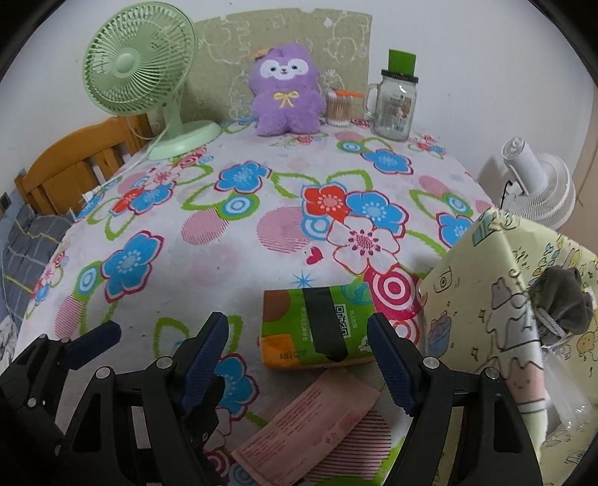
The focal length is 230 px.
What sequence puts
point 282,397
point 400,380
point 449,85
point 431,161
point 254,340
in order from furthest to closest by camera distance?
point 449,85
point 431,161
point 254,340
point 282,397
point 400,380

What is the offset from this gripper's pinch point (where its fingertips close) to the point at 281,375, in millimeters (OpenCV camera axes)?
(-11, 40, 5)

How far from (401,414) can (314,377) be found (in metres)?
0.065

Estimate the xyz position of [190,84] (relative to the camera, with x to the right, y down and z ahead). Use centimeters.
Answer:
(-25.3, -40.7, 39.0)

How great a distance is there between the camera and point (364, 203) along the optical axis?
244 mm

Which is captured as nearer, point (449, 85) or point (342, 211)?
point (342, 211)

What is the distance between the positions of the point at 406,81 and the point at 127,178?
1.748 feet

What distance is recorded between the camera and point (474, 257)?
0.092 metres

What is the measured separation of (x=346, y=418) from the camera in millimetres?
108

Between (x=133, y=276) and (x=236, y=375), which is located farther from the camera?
(x=133, y=276)

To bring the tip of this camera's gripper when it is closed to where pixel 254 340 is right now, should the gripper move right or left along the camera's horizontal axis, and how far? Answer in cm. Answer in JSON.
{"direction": "left", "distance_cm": 3.1}

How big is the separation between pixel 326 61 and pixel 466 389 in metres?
0.567

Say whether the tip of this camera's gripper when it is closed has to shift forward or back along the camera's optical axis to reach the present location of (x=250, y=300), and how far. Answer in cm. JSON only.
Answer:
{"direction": "forward", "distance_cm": 4.2}

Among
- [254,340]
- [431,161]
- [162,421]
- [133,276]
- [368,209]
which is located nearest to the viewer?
[162,421]

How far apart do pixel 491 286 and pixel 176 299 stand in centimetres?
21.1

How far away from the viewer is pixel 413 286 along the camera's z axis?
0.570 ft

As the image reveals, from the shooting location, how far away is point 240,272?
18.8cm

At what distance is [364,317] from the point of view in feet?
0.439

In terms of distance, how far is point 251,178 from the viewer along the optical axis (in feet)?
0.928

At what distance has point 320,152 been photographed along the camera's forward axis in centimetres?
33.1

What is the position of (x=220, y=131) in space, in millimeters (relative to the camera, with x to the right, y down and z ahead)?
(-161, -261, 413)

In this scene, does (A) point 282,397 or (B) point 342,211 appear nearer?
(A) point 282,397

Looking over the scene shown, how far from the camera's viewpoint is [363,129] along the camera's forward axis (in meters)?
0.412

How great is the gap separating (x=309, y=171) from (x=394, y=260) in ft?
0.549

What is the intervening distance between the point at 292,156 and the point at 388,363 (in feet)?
1.017

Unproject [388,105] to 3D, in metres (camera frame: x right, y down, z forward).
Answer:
(0.167, -0.276, 0.331)

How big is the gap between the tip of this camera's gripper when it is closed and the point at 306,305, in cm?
1.4
